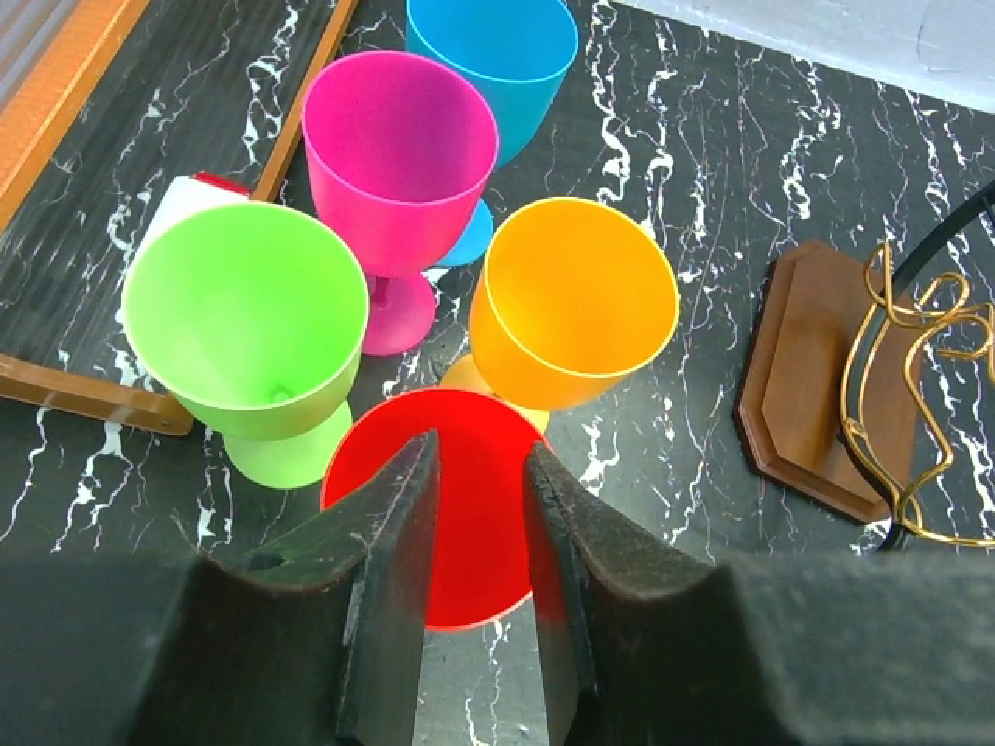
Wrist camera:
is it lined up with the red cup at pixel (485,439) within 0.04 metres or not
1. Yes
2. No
2
